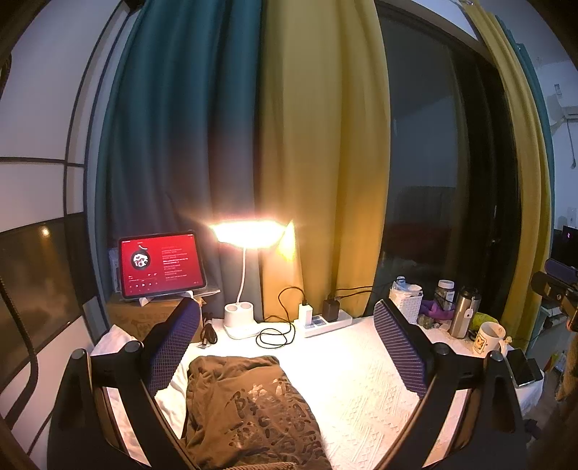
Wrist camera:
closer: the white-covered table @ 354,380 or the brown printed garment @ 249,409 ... brown printed garment
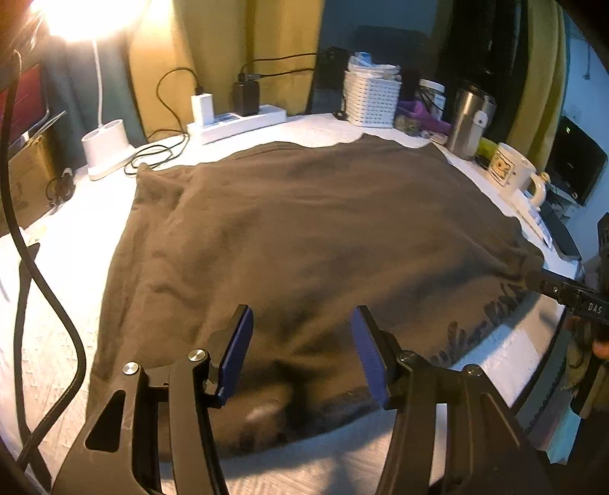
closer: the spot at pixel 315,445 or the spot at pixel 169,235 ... spot at pixel 315,445
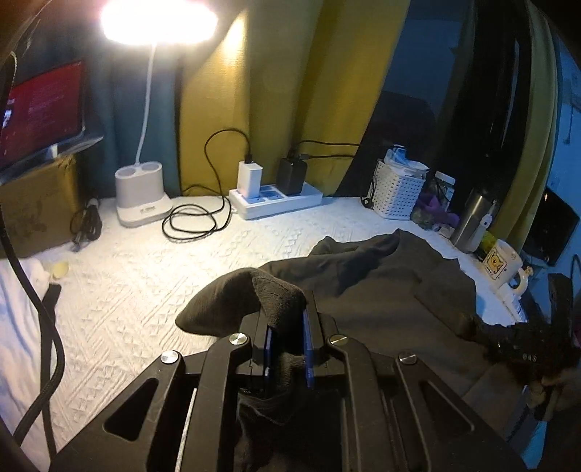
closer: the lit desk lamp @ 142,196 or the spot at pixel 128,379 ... spot at pixel 128,379
